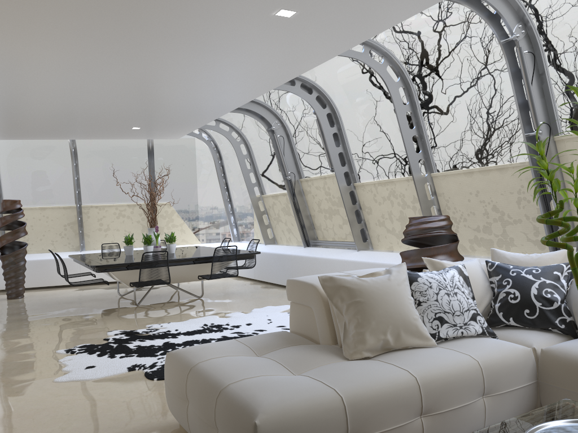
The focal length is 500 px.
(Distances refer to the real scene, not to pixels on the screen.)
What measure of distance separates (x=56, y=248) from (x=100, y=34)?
25.8 feet

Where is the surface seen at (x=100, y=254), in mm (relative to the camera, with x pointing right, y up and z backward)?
(-3361, -678, -8910)

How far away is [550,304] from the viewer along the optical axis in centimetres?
322

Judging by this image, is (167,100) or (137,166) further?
(137,166)

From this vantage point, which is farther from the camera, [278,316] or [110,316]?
[110,316]

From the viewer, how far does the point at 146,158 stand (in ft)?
35.9

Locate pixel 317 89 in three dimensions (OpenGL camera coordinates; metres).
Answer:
(0.41, 1.81, -7.15)

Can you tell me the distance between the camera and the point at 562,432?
1927 mm

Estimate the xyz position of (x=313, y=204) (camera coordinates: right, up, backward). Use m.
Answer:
(0.42, 0.20, -8.54)

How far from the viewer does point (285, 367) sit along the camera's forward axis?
2.78 meters

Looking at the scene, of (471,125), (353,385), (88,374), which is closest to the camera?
(353,385)

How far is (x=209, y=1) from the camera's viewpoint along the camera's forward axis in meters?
3.67

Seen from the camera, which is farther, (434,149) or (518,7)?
(434,149)

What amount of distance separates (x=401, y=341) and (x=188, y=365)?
1.25 meters

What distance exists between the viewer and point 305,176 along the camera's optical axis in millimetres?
8593

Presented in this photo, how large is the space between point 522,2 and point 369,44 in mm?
1720

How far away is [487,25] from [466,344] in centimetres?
322

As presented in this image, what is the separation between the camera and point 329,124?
724cm

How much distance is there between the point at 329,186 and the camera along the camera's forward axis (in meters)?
7.96

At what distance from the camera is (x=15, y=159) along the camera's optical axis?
1025 centimetres

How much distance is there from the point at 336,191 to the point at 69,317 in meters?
4.32

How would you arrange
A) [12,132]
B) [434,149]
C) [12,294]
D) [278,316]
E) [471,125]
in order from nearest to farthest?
[471,125]
[434,149]
[278,316]
[12,132]
[12,294]

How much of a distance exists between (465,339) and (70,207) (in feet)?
31.5
